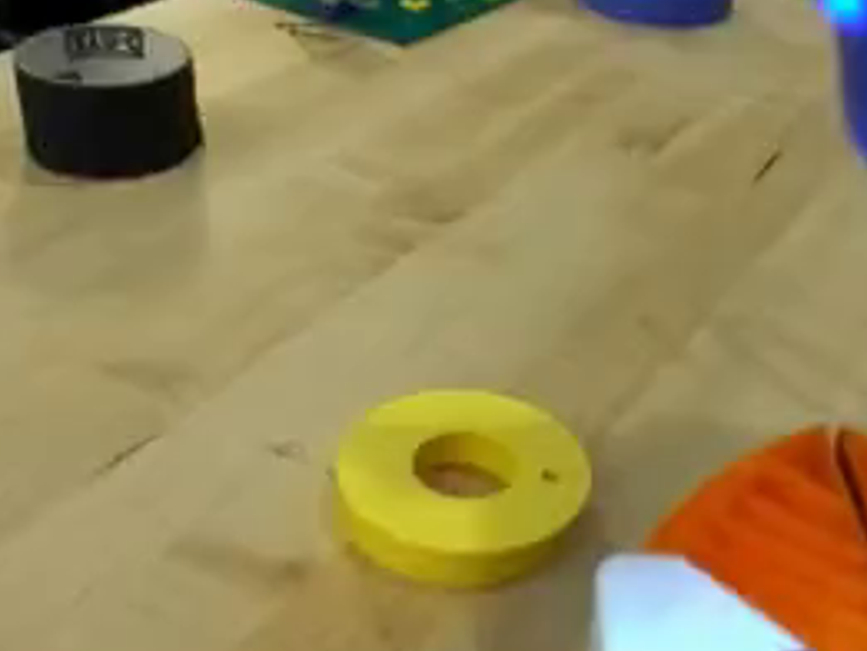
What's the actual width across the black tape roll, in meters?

0.084 metres

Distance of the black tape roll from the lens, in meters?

0.575 metres

